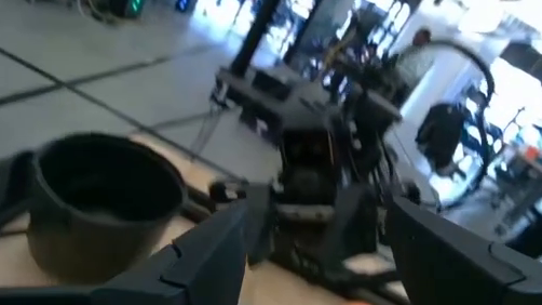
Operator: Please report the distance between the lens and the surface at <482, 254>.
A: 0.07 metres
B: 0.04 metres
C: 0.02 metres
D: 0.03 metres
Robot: A
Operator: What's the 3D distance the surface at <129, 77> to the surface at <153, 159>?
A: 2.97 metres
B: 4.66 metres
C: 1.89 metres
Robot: A
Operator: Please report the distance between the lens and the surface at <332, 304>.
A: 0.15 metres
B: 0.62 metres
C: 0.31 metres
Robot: B
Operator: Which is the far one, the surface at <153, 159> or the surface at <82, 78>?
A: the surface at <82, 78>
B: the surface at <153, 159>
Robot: A
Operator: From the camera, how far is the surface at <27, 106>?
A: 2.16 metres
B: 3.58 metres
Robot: A
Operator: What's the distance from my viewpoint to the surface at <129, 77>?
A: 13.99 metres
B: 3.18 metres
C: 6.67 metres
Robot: B
